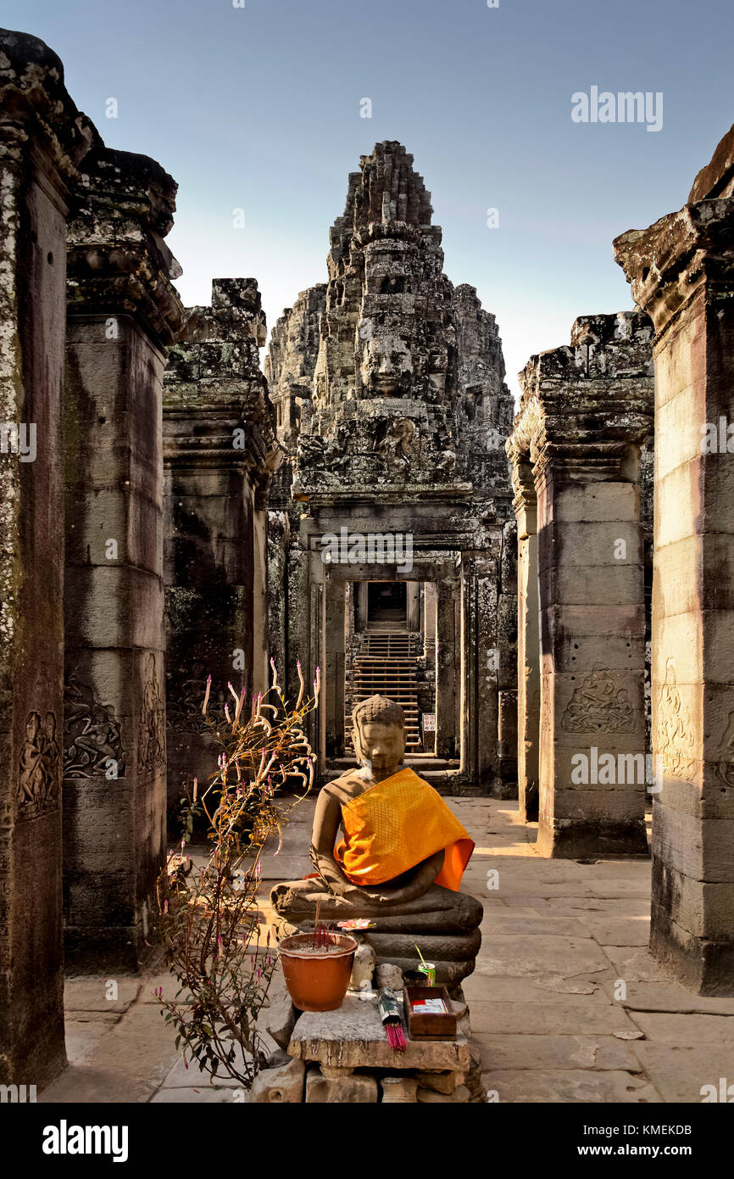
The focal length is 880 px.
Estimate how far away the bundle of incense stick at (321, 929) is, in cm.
318.0
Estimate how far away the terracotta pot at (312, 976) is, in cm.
300.2
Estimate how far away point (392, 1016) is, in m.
2.85
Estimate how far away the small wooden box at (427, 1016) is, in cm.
281.8
